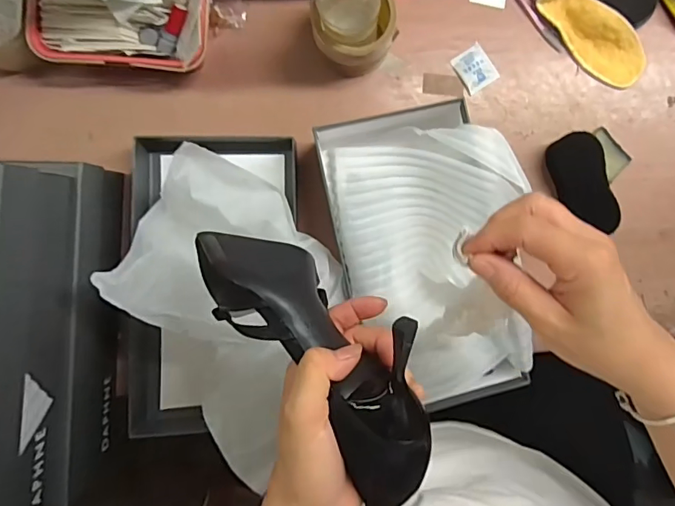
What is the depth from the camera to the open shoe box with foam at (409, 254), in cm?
50.9
